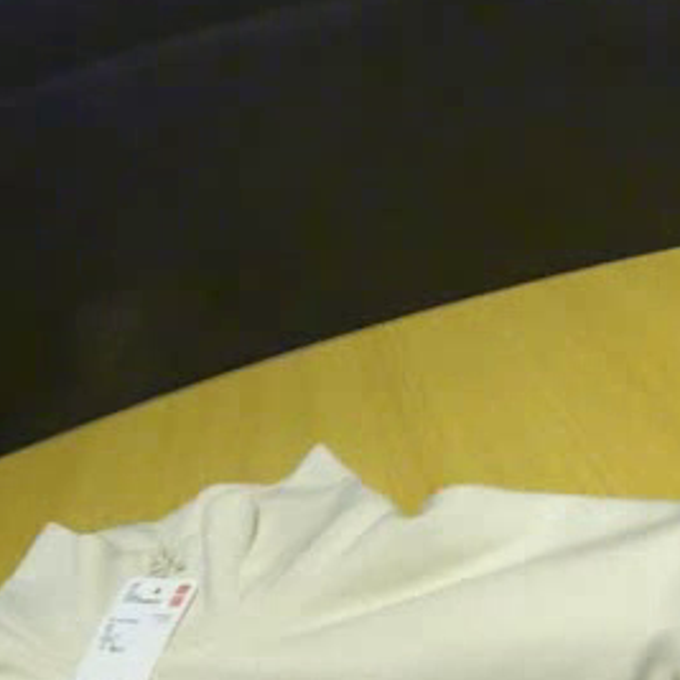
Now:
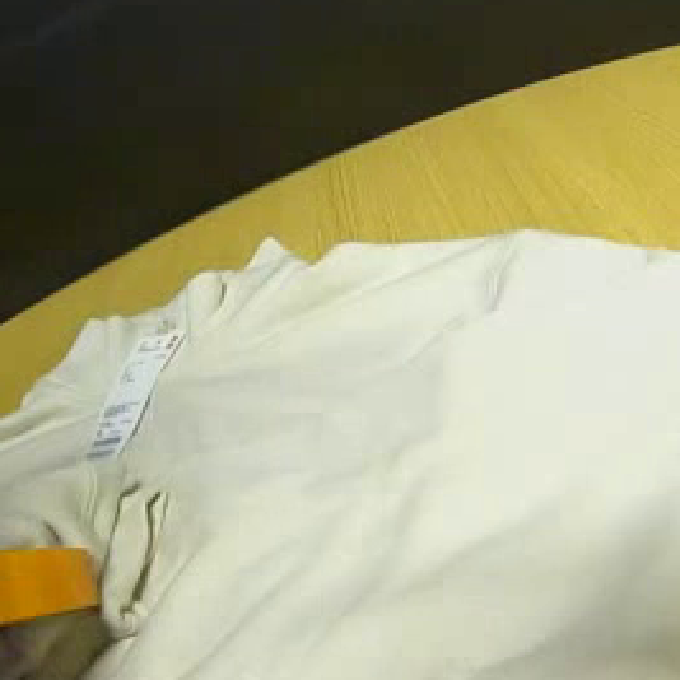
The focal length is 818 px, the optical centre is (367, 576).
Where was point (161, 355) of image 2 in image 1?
[164, 615]
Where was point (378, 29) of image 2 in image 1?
[479, 164]
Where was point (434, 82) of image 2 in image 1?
[527, 245]
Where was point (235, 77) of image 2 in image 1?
[286, 202]
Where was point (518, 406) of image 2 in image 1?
out of view
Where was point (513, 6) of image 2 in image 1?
[642, 158]
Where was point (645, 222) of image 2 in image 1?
out of view
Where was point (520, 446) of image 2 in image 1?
out of view
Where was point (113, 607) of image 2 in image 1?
out of view
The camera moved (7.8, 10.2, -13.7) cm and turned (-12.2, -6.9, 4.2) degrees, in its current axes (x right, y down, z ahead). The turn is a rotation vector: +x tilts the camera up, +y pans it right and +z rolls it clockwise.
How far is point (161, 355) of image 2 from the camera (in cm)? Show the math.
Match in image 1: (164, 615)
Lens distortion: too large to triangulate
Depth ≈ 46.9 cm
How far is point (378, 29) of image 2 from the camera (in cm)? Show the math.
Match in image 1: (479, 164)
Lens distortion: too large to triangulate
Depth ≈ 47.0 cm
